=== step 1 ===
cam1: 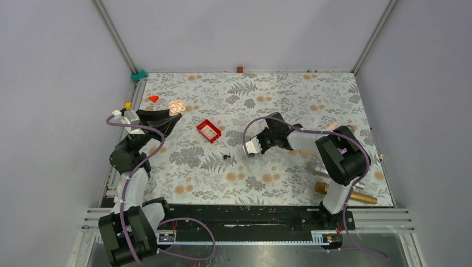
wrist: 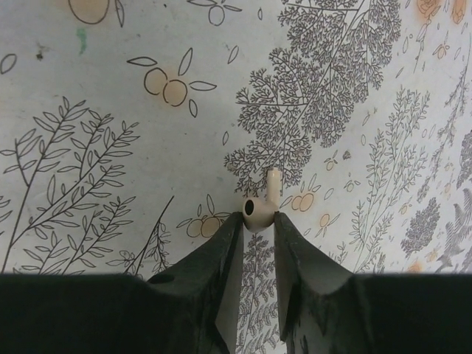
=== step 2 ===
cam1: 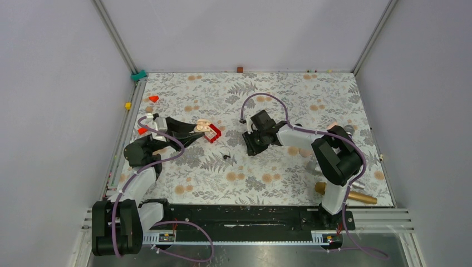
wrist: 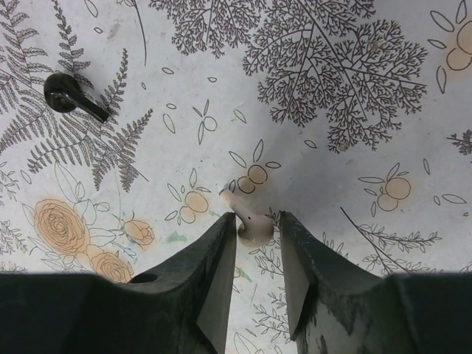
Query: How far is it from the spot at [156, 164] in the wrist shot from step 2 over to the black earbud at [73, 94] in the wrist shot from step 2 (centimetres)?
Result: Best guess: 4.9 centimetres.
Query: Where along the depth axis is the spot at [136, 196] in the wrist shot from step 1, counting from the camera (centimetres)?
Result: Roughly 12.2 centimetres.
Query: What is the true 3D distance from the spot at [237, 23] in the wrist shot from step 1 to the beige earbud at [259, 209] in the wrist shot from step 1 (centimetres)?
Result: About 7.6 centimetres apart.
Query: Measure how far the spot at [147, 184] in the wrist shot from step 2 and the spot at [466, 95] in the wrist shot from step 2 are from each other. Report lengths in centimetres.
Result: My estimate is 14.7 centimetres.
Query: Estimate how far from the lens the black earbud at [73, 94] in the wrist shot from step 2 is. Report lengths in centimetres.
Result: Depth: 15.2 centimetres.
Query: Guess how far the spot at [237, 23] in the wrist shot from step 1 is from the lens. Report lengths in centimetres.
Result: Approximately 12.1 centimetres.
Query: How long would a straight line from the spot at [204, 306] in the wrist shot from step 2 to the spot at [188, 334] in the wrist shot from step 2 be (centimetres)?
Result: Estimated: 1.0 centimetres.
